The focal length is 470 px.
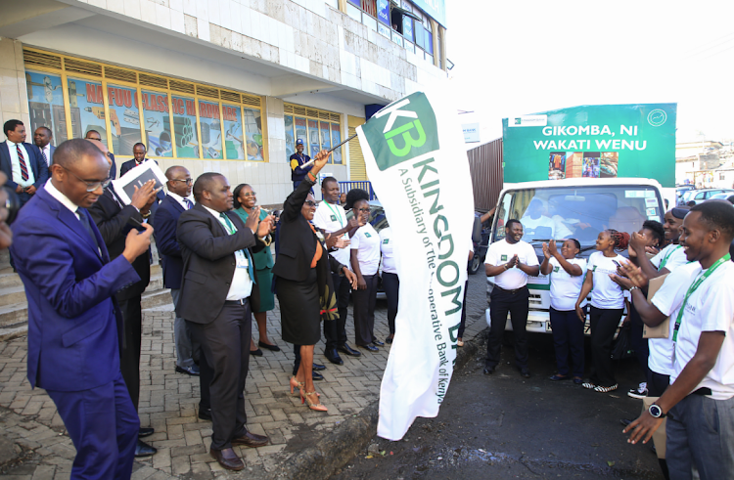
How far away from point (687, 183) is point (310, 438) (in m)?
52.1

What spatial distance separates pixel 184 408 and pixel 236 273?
1.53 m

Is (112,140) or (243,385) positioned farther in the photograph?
(112,140)

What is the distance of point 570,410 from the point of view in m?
4.57

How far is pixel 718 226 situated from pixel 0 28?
9.30 meters

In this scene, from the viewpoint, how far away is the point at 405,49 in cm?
1736

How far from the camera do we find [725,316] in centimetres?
221

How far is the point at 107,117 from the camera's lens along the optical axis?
923 centimetres

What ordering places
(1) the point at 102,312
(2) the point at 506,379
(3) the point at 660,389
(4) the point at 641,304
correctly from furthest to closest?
(2) the point at 506,379
(3) the point at 660,389
(4) the point at 641,304
(1) the point at 102,312

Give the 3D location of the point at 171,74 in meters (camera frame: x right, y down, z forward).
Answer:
(-4.23, -3.58, 10.20)

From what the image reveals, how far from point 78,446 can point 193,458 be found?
1.10 m

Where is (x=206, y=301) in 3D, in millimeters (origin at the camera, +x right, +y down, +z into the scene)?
(-1077, 413, 3148)

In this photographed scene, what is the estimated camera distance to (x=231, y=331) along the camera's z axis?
3.23 metres

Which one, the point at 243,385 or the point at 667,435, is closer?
the point at 667,435

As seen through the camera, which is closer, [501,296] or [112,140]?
[501,296]

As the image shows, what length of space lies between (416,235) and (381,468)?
1906mm

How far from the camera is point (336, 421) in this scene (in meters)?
3.93

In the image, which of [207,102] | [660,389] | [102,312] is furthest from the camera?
[207,102]

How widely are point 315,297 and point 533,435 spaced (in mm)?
2237

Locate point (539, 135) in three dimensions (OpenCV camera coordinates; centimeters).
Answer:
(245, -149, 668)

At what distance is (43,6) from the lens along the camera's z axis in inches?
269

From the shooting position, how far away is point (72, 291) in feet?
7.14

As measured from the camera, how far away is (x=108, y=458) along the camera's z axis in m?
2.35
